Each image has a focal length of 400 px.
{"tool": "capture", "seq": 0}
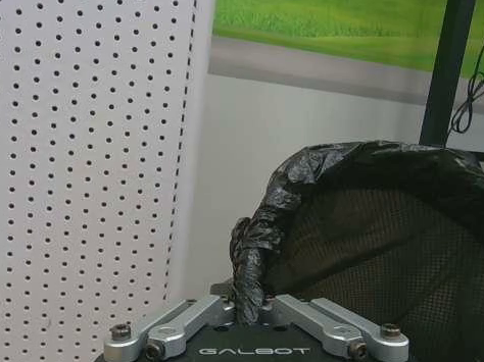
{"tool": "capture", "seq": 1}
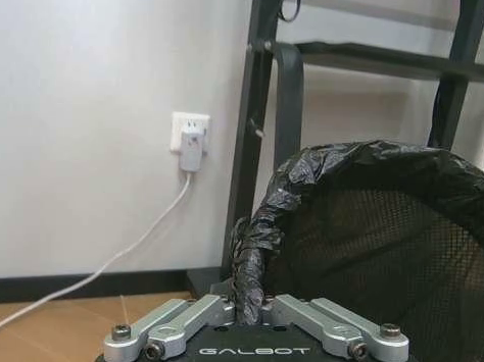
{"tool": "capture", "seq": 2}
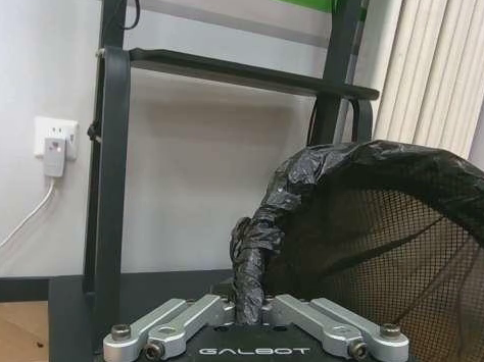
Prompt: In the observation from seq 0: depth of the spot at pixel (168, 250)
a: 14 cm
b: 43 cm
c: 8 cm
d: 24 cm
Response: b: 43 cm

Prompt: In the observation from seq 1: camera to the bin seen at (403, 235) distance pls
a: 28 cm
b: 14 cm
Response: a: 28 cm

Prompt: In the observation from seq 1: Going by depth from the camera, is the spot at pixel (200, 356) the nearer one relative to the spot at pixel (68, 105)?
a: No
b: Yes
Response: b: Yes

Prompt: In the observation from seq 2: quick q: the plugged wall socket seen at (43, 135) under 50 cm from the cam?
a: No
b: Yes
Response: a: No

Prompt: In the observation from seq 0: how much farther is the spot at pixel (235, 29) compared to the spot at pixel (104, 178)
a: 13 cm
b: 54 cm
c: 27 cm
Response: b: 54 cm

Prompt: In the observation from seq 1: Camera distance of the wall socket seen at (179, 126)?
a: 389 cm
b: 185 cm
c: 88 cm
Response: c: 88 cm

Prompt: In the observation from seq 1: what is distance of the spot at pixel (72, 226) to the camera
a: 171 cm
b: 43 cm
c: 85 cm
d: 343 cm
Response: c: 85 cm

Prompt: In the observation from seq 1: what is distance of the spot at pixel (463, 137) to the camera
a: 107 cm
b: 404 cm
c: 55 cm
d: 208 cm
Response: a: 107 cm

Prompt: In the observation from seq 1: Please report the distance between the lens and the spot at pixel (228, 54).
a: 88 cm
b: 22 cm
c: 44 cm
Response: a: 88 cm

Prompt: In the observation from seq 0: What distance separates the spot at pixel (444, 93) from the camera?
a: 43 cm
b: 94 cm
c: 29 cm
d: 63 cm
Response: b: 94 cm

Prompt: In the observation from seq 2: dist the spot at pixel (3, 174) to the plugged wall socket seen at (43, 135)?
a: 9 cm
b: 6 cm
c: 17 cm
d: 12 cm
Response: d: 12 cm

